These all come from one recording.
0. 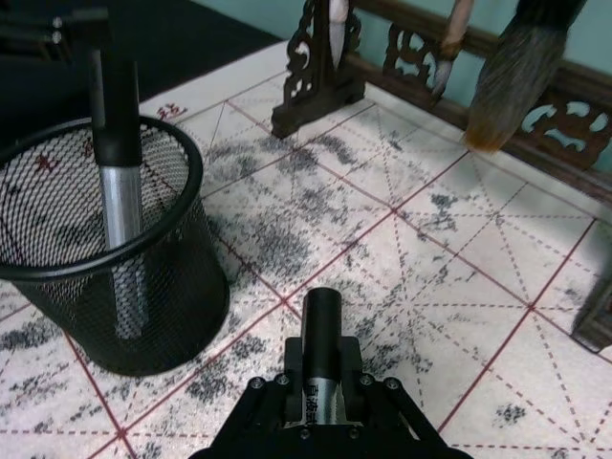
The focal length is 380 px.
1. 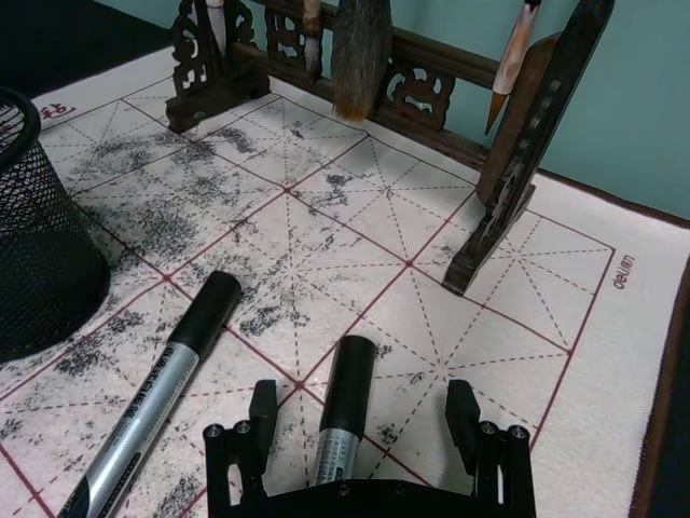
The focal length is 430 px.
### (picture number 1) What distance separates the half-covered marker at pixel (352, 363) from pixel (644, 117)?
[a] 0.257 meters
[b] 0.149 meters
a

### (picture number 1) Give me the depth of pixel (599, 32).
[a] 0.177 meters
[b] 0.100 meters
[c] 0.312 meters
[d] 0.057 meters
a

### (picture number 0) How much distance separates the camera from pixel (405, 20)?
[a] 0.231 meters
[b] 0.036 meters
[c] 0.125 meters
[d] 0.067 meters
a

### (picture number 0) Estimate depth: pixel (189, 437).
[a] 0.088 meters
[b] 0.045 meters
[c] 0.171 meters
c

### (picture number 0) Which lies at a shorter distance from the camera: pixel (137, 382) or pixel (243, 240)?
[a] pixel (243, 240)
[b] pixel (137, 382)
b

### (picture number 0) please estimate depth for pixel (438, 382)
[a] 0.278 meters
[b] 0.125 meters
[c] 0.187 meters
c

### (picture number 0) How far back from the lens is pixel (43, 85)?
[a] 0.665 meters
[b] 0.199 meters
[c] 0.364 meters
c

